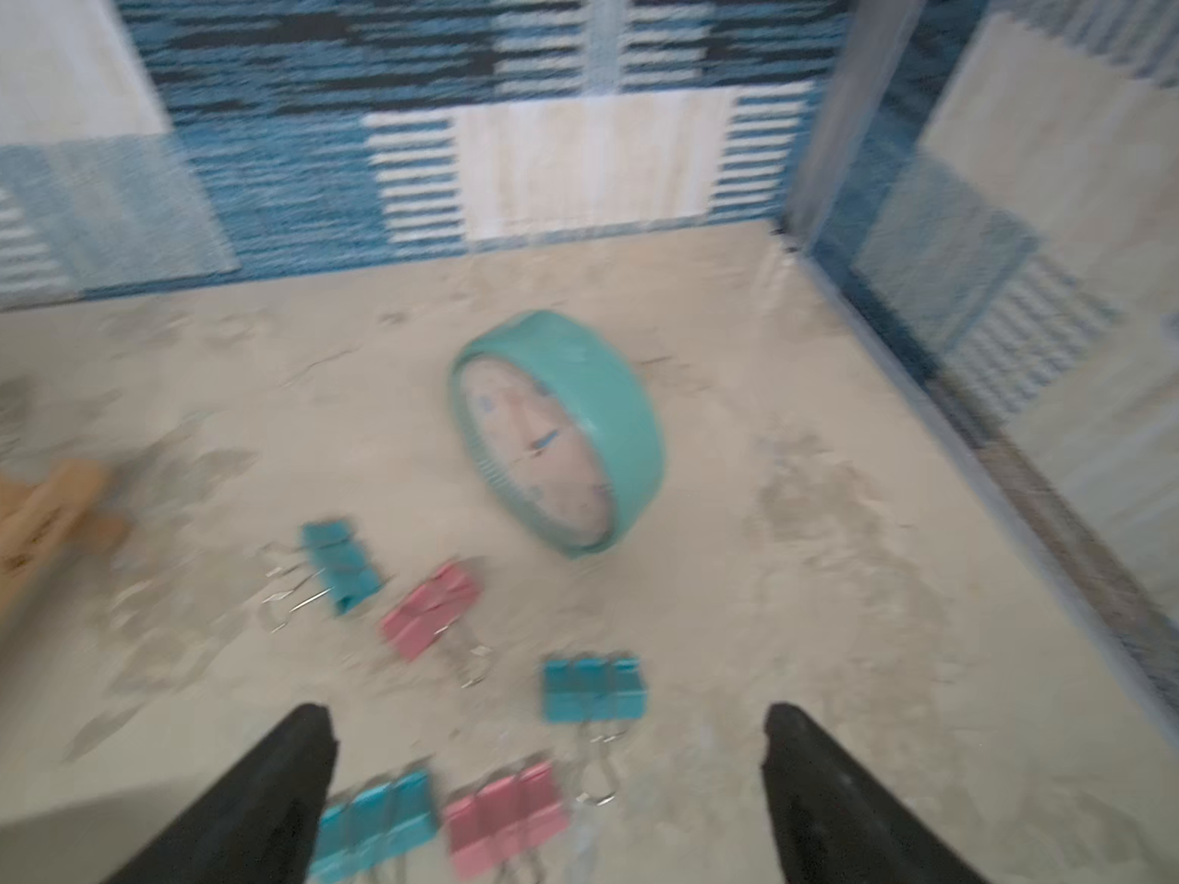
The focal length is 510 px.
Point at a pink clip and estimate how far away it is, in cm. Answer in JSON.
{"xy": [508, 815], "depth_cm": 22.6}
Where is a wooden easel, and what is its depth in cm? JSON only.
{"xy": [46, 514], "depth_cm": 25.7}
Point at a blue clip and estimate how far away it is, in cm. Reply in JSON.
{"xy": [373, 827], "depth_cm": 22.2}
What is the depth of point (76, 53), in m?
0.345
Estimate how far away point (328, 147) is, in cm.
42.0
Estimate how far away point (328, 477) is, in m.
0.340
